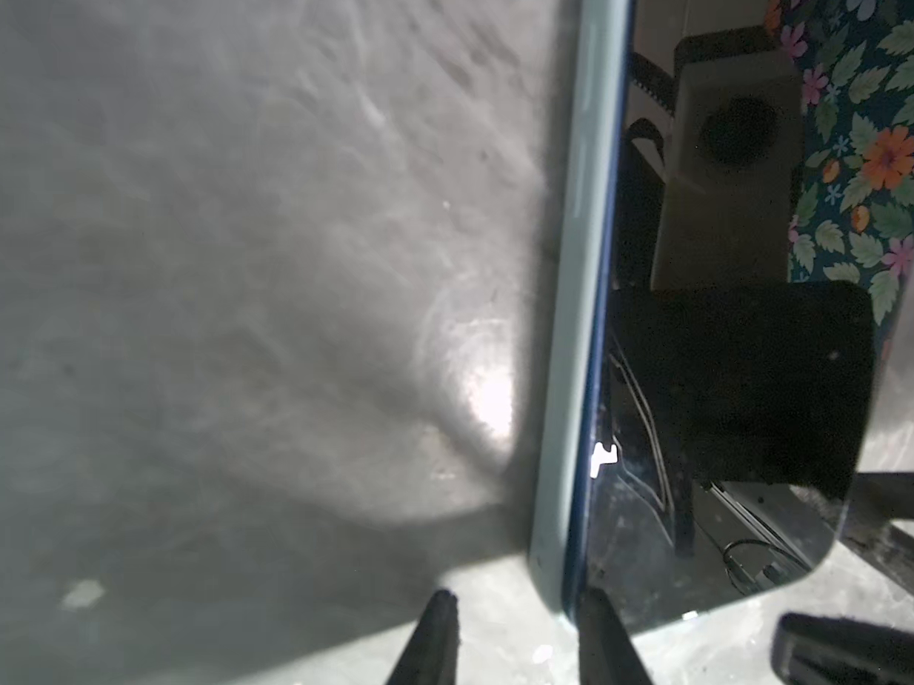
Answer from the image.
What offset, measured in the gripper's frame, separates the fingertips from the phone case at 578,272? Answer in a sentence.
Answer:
In the tool frame, the phone case at 578,272 is offset from the fingertips by 1.0 cm right, 6.0 cm up and 1.7 cm forward.
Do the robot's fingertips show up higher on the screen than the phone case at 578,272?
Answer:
No.
